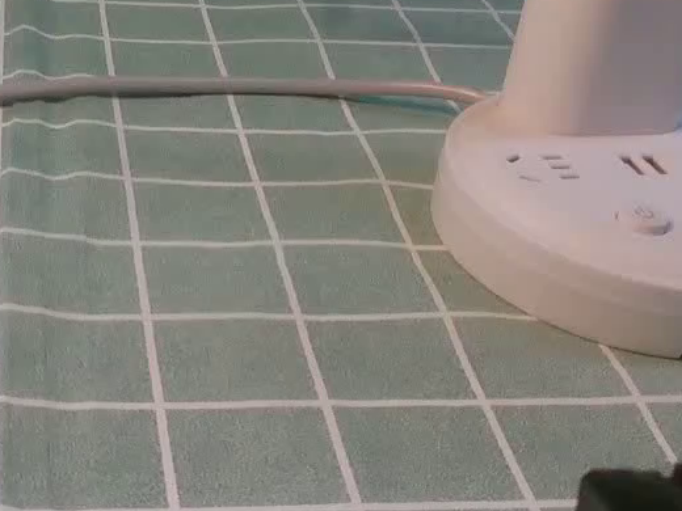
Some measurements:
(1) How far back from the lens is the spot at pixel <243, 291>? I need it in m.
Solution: 0.379 m
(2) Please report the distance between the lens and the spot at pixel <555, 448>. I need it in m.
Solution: 0.344 m
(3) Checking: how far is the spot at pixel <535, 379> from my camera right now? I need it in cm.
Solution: 36.8 cm
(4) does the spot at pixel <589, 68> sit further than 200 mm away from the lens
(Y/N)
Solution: Y
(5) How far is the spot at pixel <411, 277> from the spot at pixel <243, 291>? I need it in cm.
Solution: 5.9 cm
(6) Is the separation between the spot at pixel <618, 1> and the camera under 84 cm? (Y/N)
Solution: Y
